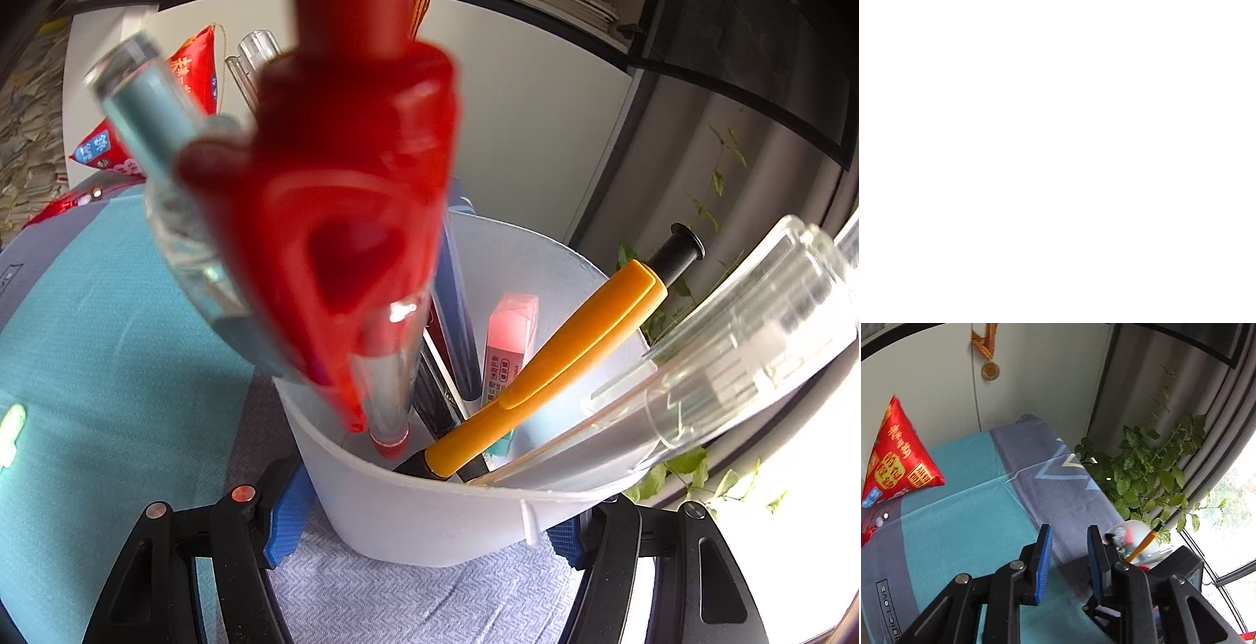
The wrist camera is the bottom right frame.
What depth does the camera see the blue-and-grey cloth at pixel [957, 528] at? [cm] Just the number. 27.4
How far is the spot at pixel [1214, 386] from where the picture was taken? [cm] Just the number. 35.3
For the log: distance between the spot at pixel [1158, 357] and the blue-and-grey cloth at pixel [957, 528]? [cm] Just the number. 78.0
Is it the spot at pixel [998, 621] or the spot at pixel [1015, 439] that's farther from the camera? spot at pixel [1015, 439]
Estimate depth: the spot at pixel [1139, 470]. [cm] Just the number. 55.8
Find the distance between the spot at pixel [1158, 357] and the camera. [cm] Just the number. 47.5
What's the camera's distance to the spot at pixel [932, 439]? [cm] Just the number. 54.3
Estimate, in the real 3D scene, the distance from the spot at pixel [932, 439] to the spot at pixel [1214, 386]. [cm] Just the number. 97.2
